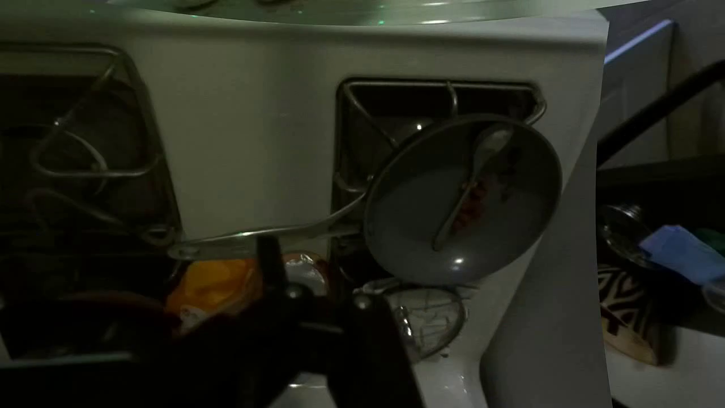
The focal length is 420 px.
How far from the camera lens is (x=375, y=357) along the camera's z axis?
8.1 cm

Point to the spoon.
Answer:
[494, 139]
